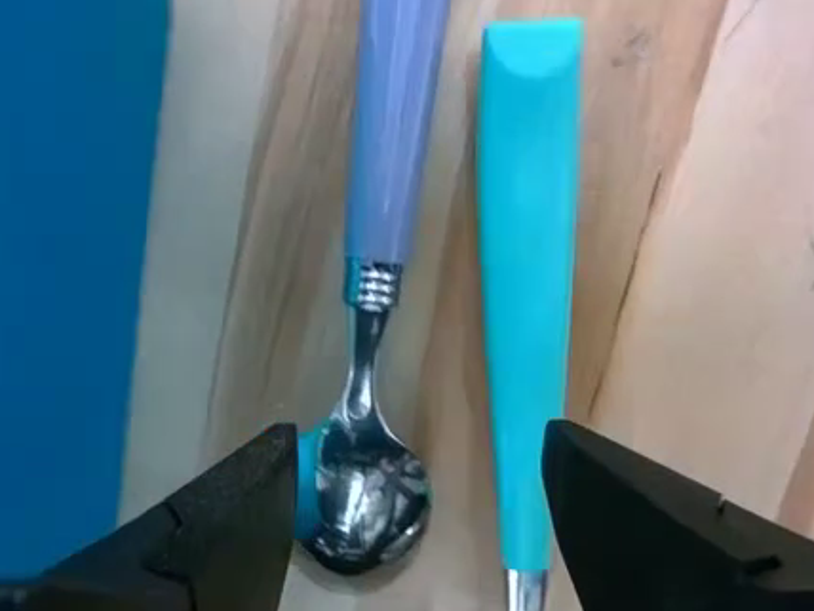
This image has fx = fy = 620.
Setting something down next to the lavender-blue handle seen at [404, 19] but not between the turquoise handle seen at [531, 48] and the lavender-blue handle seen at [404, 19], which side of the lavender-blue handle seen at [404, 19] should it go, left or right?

left

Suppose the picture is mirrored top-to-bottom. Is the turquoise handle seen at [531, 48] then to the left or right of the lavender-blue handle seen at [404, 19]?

right

